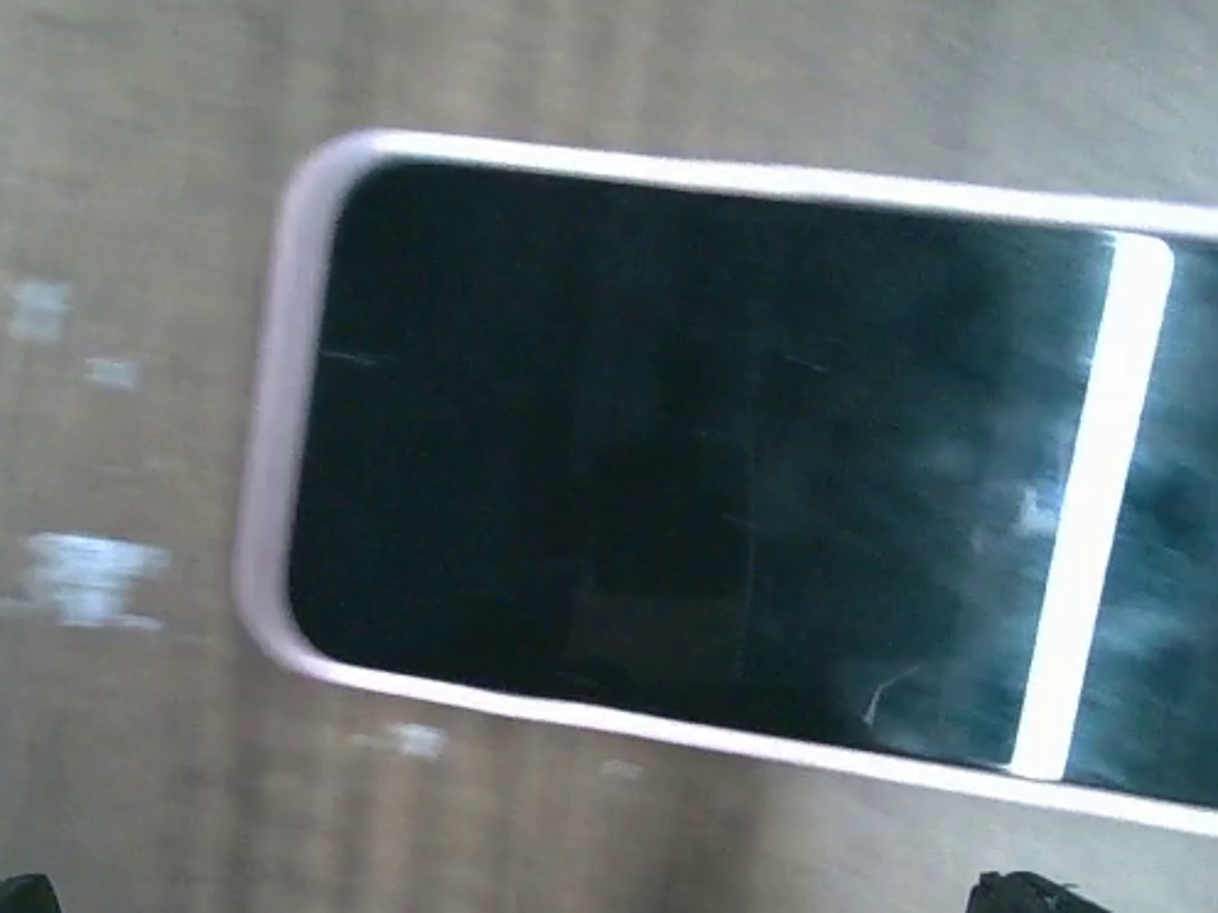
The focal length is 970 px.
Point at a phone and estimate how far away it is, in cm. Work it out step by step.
Pixel: (875, 477)
Endpoints: (751, 754), (816, 169)
Size in the image = sqrt((816 - 751)^2 + (754 - 169)^2) = 589 px
Real size ≈ 8.2 cm
Distance from the camera = focal length * real size / size in the image = 970 * 8.2 / 589 = 13.5 cm
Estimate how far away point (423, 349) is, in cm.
13.9
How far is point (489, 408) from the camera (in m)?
0.138
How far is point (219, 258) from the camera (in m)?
0.145
